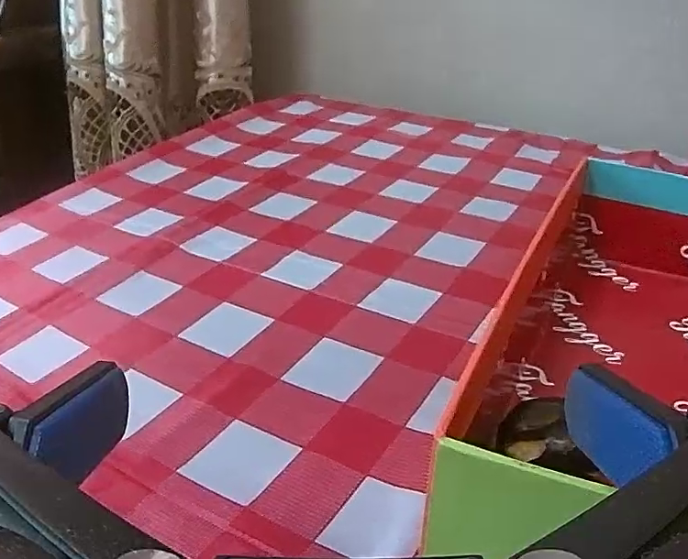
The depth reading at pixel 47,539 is 2.7 in.
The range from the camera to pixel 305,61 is 27.2 in.
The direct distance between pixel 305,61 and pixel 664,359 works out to 20.5 in.
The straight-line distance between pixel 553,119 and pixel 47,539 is 23.1 in.
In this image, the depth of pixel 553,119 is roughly 22.9 in.
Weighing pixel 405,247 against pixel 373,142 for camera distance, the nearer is pixel 405,247.
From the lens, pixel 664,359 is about 11.0 in away.
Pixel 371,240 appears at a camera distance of 15.1 in.
